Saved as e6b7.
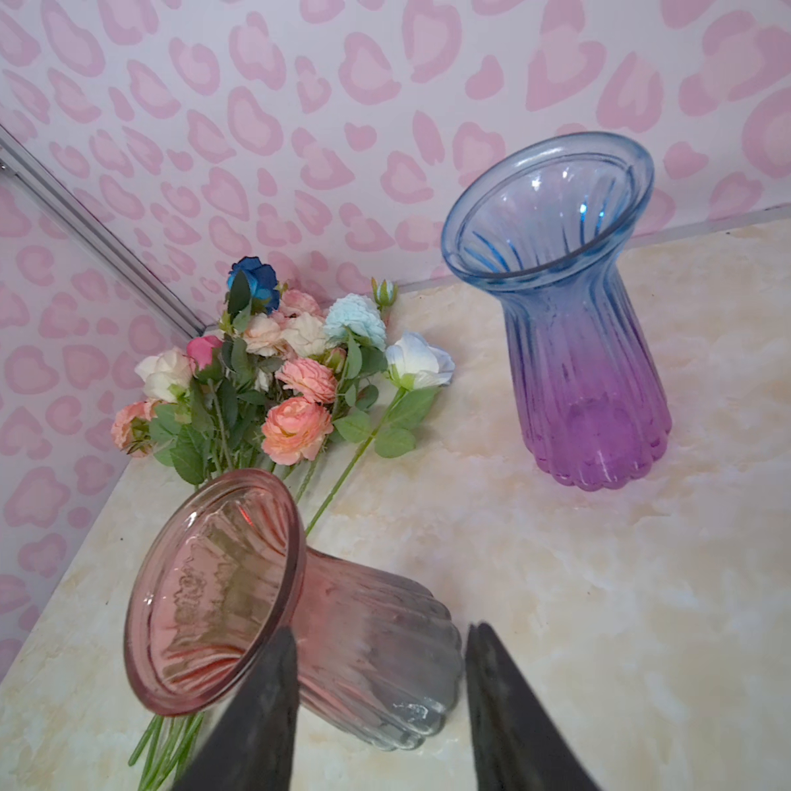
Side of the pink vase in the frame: left.
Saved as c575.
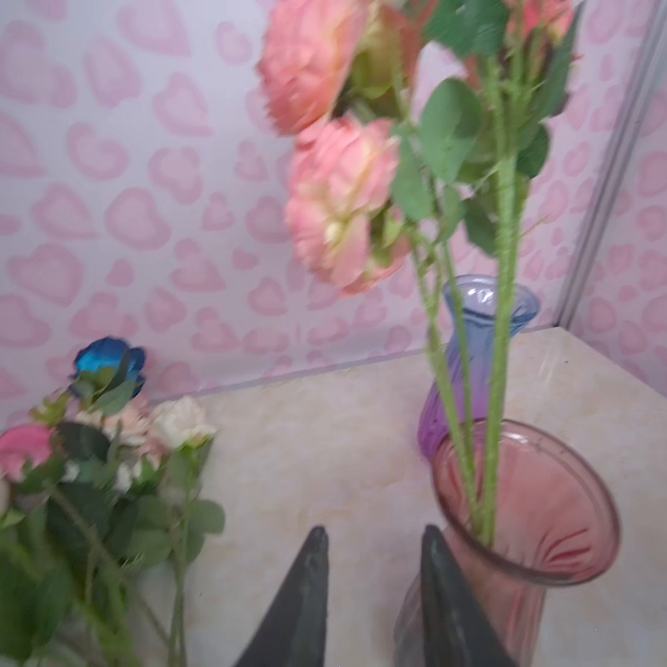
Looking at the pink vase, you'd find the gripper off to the left in this shot.
